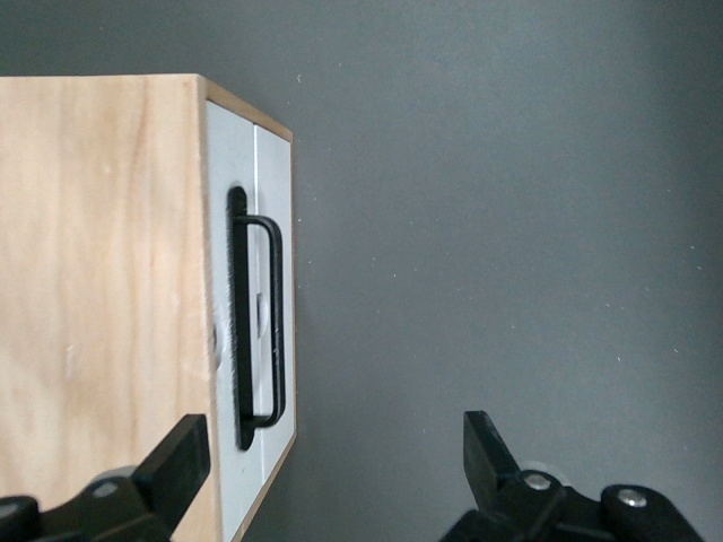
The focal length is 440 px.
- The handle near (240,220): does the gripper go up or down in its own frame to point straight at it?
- up
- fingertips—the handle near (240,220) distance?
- 7.9 inches
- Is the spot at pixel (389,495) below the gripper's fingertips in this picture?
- yes
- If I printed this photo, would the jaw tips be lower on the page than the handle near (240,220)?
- yes
